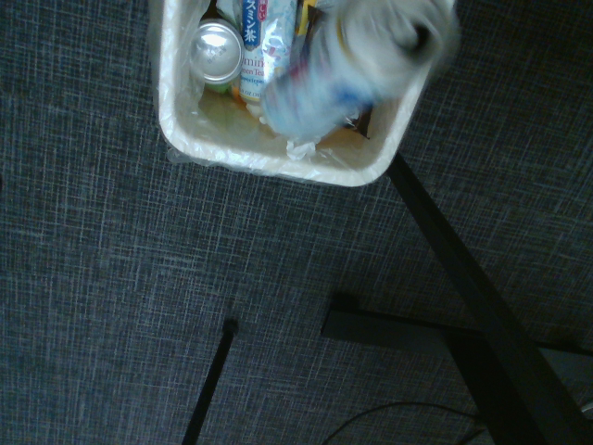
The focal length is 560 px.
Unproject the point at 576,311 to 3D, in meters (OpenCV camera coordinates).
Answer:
(0.485, 0.163, 0.985)

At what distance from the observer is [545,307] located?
976mm

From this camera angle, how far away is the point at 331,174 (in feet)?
1.872

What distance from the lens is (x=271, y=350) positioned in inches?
37.74

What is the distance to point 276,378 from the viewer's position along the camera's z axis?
39.03 inches

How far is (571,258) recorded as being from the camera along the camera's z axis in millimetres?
928

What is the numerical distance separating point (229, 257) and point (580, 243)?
22.18 inches

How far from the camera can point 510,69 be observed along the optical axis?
0.770 meters

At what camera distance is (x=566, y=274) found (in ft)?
3.100

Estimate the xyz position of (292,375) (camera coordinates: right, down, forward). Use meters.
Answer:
(-0.009, 0.279, 0.991)

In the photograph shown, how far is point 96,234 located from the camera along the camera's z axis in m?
0.823

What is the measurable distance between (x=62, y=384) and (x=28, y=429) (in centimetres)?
12.6

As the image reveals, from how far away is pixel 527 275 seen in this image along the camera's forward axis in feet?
3.084

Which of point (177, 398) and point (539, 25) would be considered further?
point (177, 398)

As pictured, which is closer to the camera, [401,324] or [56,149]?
[56,149]

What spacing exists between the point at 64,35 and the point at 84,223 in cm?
26.1

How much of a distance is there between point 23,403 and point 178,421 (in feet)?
0.857

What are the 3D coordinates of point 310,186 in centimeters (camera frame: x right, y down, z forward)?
(1.9, -4.4, 81.4)

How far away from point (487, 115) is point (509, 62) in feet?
0.245

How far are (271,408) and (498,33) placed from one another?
72.0cm
